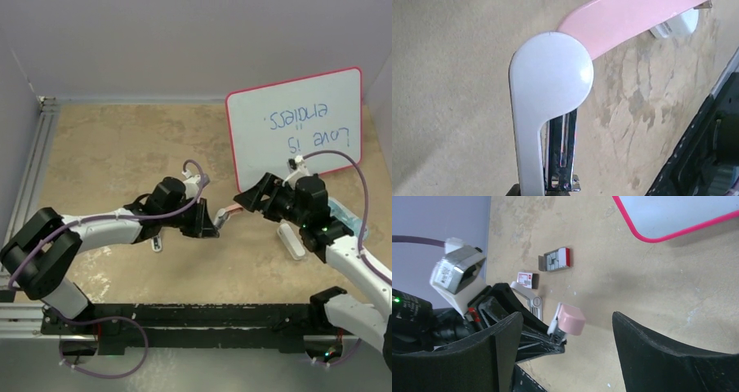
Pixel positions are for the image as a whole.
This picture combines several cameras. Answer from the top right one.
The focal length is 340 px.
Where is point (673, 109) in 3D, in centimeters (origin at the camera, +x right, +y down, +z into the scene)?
(11.6, 1.3, 36.6)

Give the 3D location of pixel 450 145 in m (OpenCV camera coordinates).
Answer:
(-0.065, 0.027, 0.190)

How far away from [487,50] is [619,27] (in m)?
0.119

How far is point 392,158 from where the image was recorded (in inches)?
6.60

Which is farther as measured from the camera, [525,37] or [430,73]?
[525,37]

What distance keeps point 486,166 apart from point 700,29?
30.8 centimetres

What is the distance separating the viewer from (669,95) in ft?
1.177

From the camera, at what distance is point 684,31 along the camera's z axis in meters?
0.309

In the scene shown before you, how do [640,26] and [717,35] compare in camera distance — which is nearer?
[640,26]

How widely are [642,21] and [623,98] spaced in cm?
20.1

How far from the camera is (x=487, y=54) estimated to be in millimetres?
206

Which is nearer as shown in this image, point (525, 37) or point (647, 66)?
point (525, 37)

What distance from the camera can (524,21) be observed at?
225 millimetres

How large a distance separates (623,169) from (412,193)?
19.0 centimetres

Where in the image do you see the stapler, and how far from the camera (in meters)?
(551, 76), 0.106 meters

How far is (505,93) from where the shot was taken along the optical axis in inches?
8.48

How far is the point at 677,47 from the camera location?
14.45 inches

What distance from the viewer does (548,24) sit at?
0.786 ft
